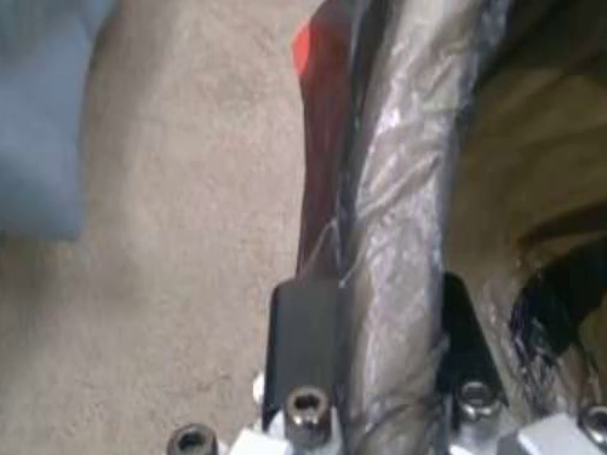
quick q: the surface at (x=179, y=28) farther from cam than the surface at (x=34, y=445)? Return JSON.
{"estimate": true}

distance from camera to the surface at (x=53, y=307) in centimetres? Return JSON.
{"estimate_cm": 45.7}

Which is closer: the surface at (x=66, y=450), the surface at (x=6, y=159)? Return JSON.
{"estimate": "surface at (x=6, y=159)"}

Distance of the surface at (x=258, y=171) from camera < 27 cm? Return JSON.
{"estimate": false}

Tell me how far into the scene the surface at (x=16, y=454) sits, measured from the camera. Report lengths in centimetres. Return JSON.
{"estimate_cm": 39.7}

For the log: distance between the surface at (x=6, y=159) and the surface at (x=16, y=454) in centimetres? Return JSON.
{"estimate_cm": 17.1}

